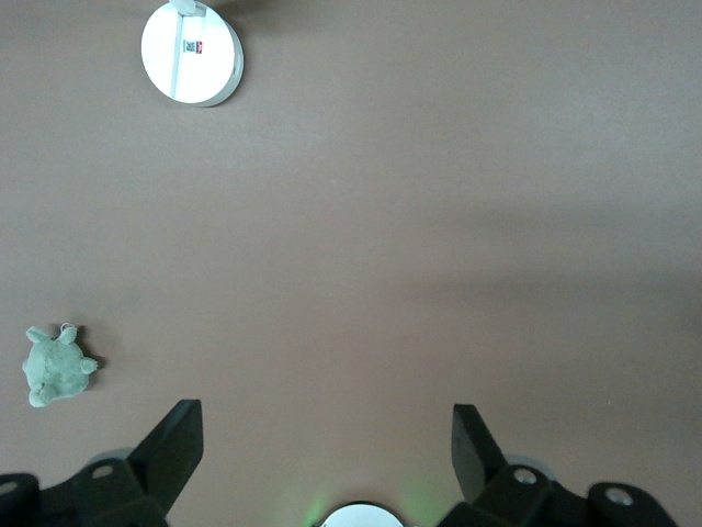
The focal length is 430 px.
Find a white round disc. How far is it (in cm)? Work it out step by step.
Position in the image: (191, 54)
Edges: (141, 52), (243, 56)
Apparent span = √((243 − 141)² + (56 − 52)²) = 102 px
Physical span ≈ 12.4 cm
Distance = focal length × physical span ÷ apparent span = 430 × 12.4 ÷ 102 = 52.3 cm
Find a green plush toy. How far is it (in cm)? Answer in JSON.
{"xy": [57, 368], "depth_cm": 62.3}
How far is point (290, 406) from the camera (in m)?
0.662
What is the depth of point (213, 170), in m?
0.582
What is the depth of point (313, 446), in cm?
67.7
